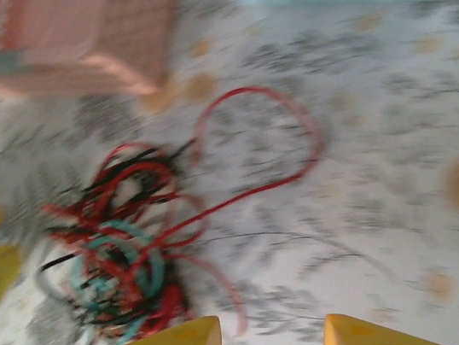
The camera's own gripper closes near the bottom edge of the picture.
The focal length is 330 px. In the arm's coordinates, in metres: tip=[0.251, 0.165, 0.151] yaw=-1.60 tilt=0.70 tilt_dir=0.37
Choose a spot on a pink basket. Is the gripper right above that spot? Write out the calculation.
Pink basket: pixel (84, 46)
Spot straight below the gripper: (335, 295)
Error right in the image: about -0.139 m
Error up in the image: about 0.161 m
Image right, in the arm's axes = (cos(yaw), sin(yaw)) = (cos(-1.60), sin(-1.60)) = (-0.029, -1.000)
Image up, in the arm's axes = (-sin(yaw), cos(yaw)) = (1.000, -0.029)
Move = error right * image right + error up * image up = -0.139 * (-0.029, -1.000) + 0.161 * (1.000, -0.029) = (0.165, 0.134) m
Target = tip + move = (0.251, 0.165) + (0.165, 0.134) = (0.416, 0.299) m
Length of the move = sqrt(0.165^2 + 0.134^2) = 0.213 m
Lined up (within 0.02 m)? 0.213 >= 0.02, so no
